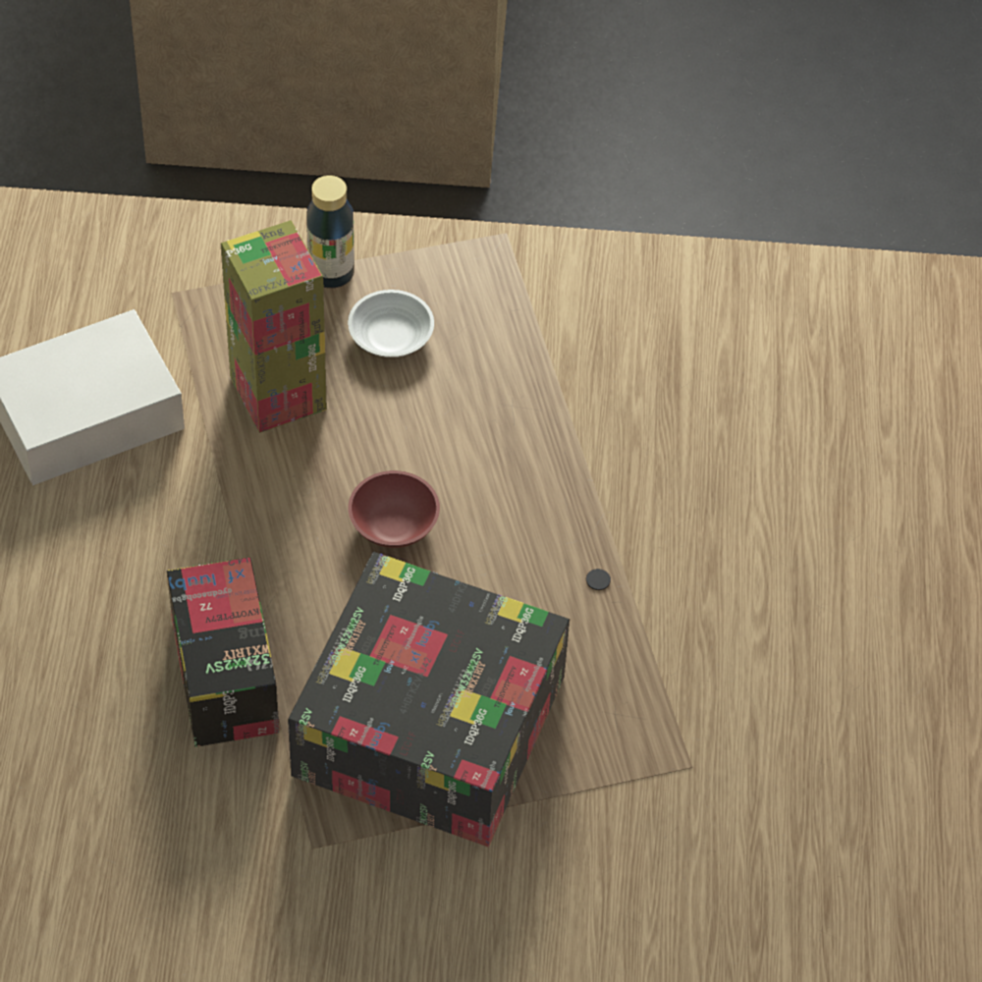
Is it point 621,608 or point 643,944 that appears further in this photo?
point 621,608

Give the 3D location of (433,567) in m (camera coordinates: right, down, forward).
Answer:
(-0.049, 0.065, 2.380)

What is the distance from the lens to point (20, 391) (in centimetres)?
241.4

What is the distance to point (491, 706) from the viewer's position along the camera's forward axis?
7.204 ft

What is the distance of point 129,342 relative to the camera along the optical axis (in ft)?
8.038

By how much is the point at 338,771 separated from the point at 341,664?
0.279 ft

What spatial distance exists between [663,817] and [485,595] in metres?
0.228

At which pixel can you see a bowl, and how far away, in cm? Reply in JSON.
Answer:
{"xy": [391, 323], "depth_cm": 253.1}

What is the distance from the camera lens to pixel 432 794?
2.191 metres

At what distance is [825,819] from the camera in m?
2.248

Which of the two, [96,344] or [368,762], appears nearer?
[368,762]

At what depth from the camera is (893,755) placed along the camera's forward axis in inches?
89.97

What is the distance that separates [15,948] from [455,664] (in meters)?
0.405

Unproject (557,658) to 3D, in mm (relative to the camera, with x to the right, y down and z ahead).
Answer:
(53, 134, 2250)

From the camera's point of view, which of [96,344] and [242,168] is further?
[242,168]

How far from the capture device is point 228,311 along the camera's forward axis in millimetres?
2409

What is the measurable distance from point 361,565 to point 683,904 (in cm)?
41.1

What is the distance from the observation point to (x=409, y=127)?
362.5 cm
